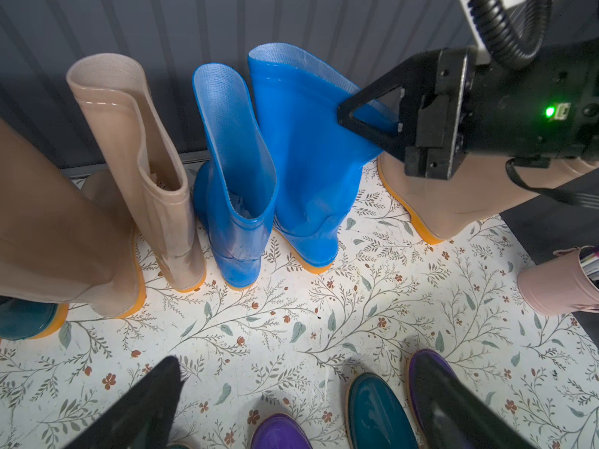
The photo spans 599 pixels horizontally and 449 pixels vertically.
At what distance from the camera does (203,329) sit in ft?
1.235

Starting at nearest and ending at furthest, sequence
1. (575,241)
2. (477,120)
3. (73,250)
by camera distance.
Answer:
(477,120), (73,250), (575,241)

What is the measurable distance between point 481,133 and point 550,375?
0.545m

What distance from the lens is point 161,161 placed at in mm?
191

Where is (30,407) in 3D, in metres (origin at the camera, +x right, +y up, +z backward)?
(-0.329, -0.209, -0.300)

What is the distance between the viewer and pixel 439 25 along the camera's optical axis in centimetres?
50.3

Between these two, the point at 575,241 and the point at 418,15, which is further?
the point at 575,241

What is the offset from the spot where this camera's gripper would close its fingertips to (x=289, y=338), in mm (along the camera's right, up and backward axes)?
(-14, -117, -300)

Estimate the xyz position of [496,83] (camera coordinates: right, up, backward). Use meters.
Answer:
(0.108, 0.073, -0.140)

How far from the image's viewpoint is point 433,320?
458mm

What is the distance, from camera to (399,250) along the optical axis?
20.09 inches

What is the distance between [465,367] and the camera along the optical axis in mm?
431

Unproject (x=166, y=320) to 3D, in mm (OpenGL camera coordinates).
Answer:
(-199, -134, -371)

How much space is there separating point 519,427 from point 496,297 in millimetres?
199

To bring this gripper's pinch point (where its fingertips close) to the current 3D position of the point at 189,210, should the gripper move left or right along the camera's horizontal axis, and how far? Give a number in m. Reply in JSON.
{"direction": "left", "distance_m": 0.088}

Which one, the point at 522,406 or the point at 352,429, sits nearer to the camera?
the point at 352,429

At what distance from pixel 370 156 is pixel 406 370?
1.133 ft

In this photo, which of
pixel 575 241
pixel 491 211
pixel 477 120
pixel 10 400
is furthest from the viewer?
pixel 575 241

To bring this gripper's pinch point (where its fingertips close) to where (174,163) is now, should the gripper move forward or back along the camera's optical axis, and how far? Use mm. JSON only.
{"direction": "forward", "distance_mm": 87}

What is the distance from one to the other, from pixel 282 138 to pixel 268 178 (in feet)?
0.303

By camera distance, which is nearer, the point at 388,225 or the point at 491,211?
the point at 491,211

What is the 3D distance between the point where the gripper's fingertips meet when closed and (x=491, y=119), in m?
0.161

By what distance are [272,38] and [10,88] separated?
1.251ft

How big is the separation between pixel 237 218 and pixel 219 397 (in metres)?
0.291

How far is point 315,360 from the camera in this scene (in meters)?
0.389

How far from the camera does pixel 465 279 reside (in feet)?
1.674

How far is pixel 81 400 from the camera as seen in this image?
313 mm
